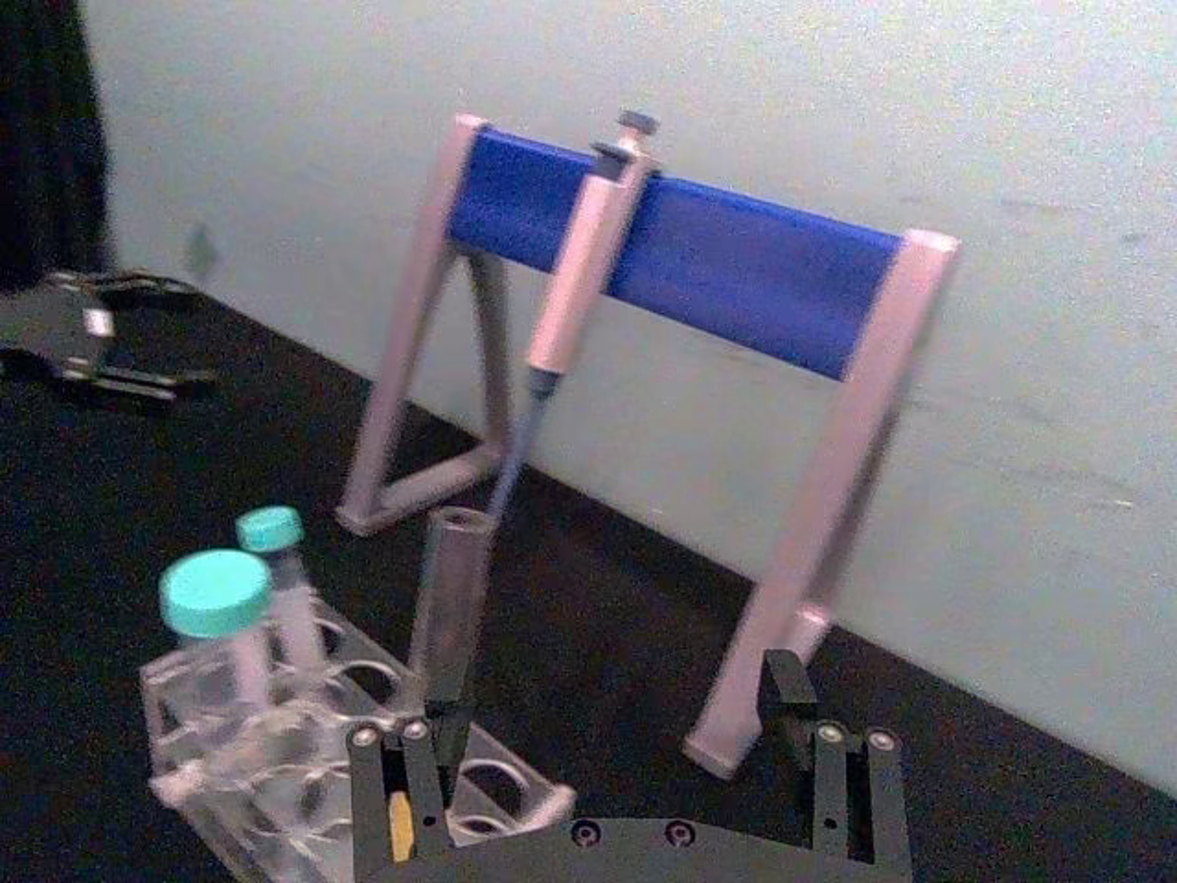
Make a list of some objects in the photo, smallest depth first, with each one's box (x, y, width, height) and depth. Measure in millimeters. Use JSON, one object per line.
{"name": "tube with teal cap", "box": [160, 550, 110, 166], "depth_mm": 251}
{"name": "tube with teal cap", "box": [235, 506, 91, 169], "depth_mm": 291}

